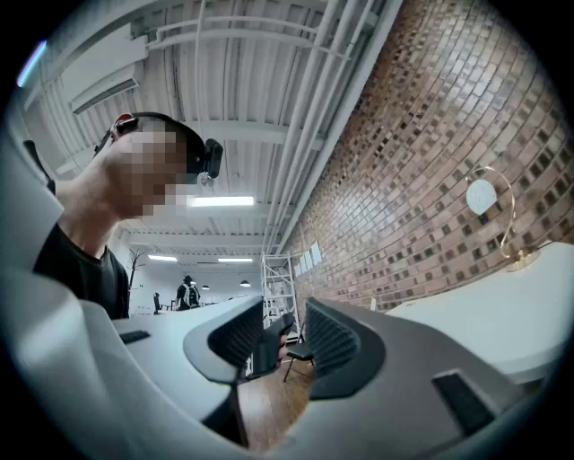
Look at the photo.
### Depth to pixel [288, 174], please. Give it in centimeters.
210 centimeters

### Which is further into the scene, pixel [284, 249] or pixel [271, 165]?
Pixel [284, 249]

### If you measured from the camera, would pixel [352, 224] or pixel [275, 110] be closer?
Pixel [352, 224]

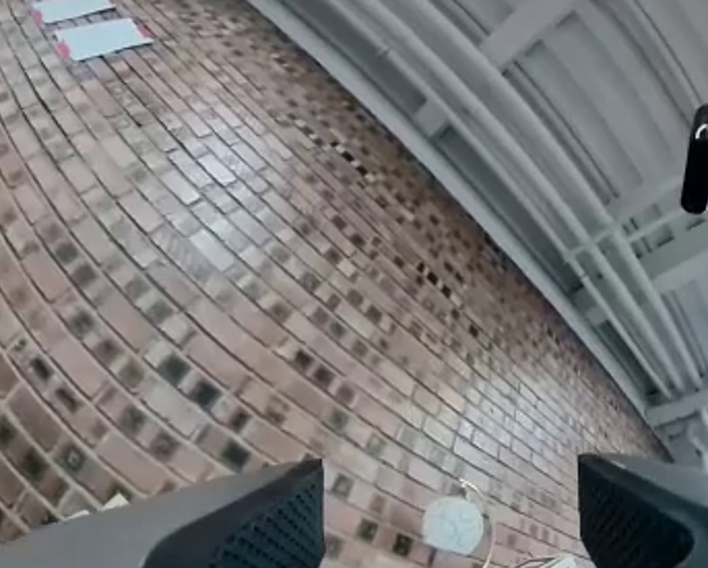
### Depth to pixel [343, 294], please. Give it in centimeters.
86 centimeters

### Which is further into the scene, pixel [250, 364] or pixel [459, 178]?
Pixel [459, 178]

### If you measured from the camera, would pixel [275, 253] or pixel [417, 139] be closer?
Pixel [275, 253]

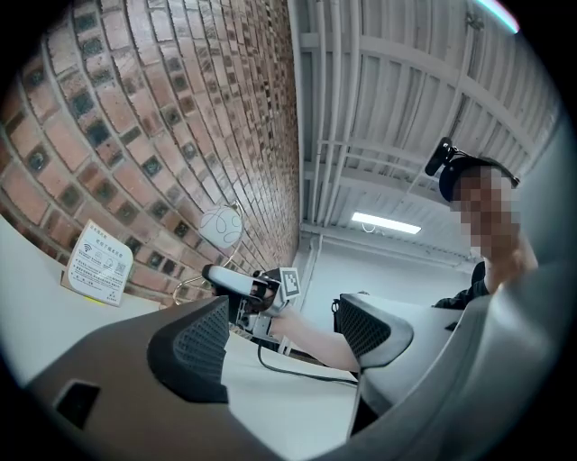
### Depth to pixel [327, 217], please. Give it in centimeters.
244 centimeters

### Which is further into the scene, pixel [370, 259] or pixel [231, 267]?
Pixel [370, 259]

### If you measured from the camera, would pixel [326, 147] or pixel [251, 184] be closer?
Pixel [251, 184]

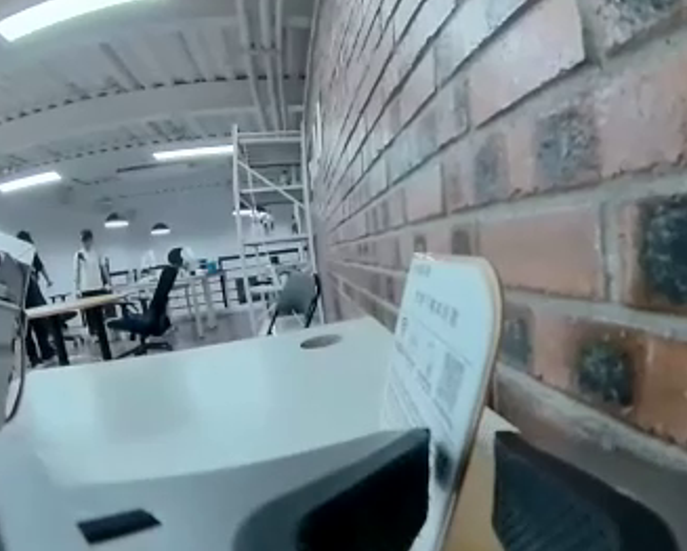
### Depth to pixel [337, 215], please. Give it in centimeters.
111 centimeters

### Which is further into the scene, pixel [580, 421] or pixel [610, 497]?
Pixel [580, 421]

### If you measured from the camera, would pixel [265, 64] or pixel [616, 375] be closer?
Pixel [616, 375]

